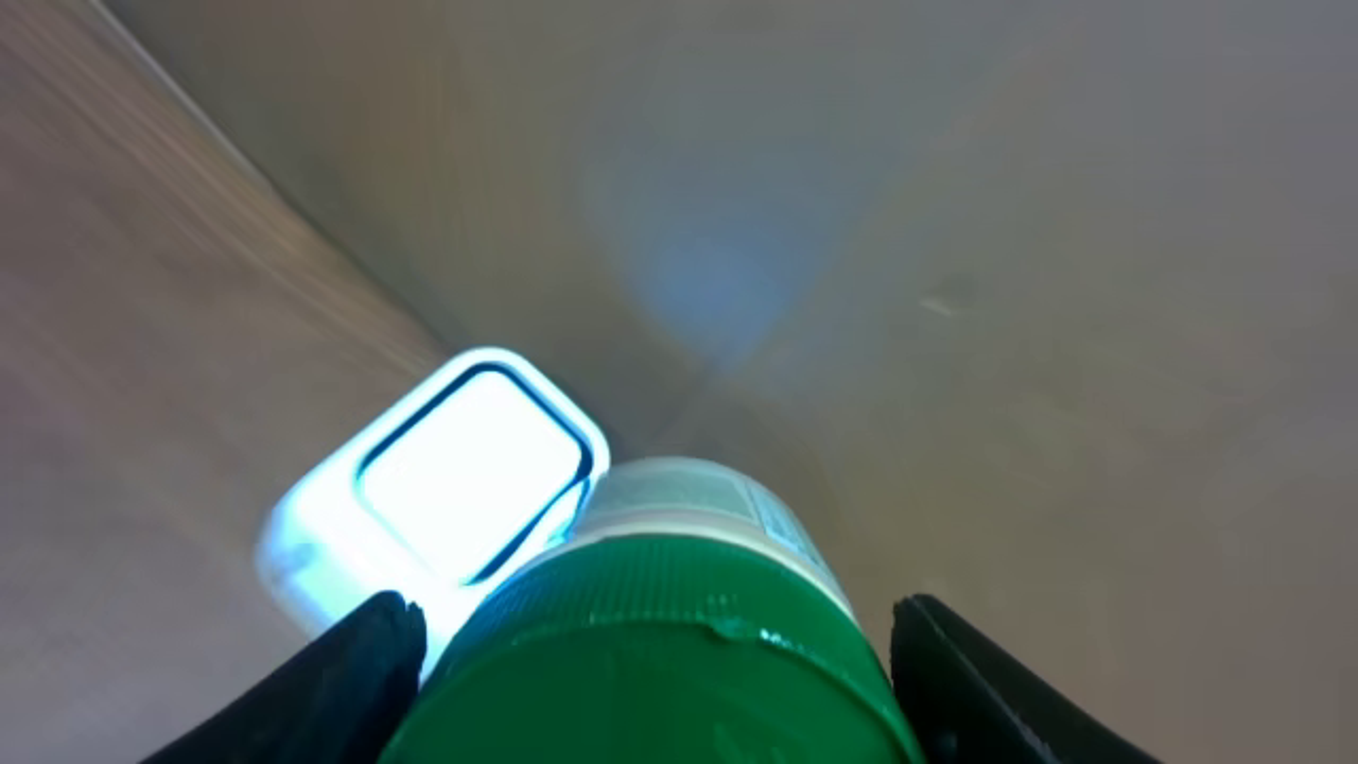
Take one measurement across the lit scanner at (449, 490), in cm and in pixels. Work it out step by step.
Physical size ≈ 13.8 cm
Endpoints: (308, 630), (554, 387)
Apparent size = √((554 - 308)² + (630 - 387)²) = 346 px
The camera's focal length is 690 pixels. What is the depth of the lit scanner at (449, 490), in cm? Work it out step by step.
Depth = focal length × physical size / apparent size = 690 × 13.8 / 346 = 27.5 cm
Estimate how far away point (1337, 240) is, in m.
0.183
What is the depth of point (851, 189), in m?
0.243
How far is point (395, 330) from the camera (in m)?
0.391
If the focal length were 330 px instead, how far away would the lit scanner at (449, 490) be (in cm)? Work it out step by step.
Depth = focal length × physical size / apparent size = 330 × 13.8 / 346 = 13.2 cm
